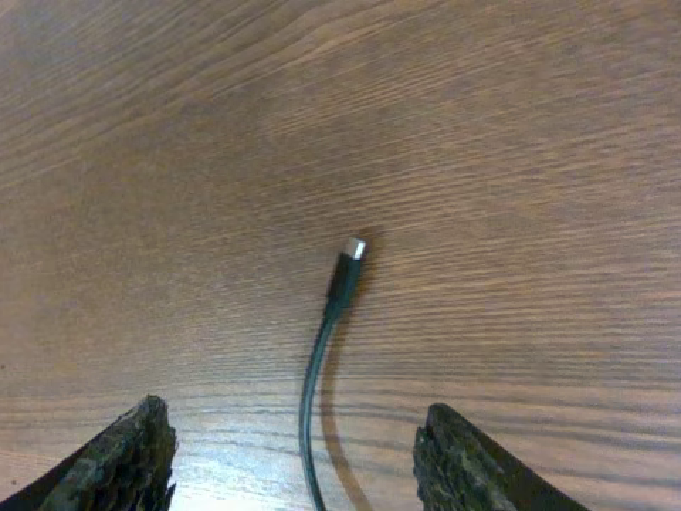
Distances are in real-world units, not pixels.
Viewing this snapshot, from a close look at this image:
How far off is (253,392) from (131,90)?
0.541 feet

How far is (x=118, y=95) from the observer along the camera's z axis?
0.234m

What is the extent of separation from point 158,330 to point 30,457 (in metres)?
0.162

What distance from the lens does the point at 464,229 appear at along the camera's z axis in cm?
16.1

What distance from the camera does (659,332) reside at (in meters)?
0.139

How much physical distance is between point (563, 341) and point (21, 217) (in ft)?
1.017

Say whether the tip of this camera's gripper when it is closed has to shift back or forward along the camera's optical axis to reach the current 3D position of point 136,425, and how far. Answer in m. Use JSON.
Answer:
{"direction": "back", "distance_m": 0.019}

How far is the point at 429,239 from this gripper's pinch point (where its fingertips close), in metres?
0.092

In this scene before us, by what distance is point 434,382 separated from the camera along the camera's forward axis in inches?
6.63

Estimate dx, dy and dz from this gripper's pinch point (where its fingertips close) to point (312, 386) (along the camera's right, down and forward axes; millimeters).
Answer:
(-3, 18, 91)

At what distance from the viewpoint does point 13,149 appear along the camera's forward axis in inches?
11.08

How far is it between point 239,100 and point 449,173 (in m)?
0.098

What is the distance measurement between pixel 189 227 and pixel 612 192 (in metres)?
0.170

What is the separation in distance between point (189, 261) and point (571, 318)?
161 mm

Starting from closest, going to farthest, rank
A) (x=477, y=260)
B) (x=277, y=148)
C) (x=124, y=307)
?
1. (x=477, y=260)
2. (x=277, y=148)
3. (x=124, y=307)

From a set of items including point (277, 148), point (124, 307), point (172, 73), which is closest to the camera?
point (277, 148)

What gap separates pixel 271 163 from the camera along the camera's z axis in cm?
19.4

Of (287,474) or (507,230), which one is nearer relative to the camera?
(507,230)

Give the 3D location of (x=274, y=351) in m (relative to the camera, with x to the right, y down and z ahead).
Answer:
(-0.029, 0.042, 0.199)

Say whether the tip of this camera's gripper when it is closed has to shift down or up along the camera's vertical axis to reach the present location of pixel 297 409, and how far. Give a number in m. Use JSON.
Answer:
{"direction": "down", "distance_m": 0.031}

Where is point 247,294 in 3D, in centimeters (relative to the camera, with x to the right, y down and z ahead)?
(-4.2, 1.7, 20.3)

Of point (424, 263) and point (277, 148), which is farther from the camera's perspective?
point (277, 148)

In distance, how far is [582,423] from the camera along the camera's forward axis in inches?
5.87

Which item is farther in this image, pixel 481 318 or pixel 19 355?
pixel 19 355

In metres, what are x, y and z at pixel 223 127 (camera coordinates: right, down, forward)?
(-0.053, -0.058, 0.204)

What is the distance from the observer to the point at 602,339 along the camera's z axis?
14.6 cm

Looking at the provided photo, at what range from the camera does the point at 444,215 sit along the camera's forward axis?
164 mm
